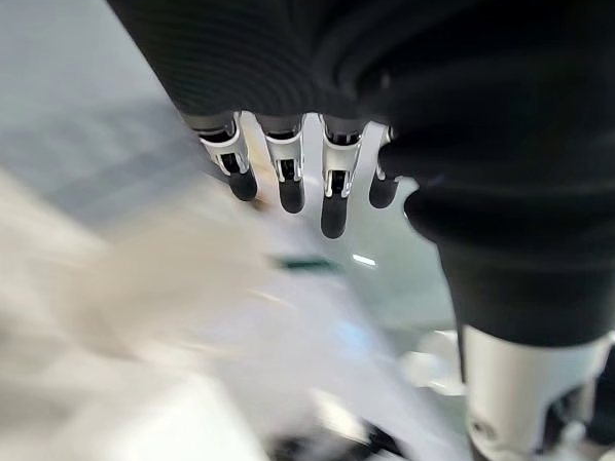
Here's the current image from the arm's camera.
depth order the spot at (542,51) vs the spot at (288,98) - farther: spot at (288,98)
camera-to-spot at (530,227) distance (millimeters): 58
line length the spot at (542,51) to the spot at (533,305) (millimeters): 51
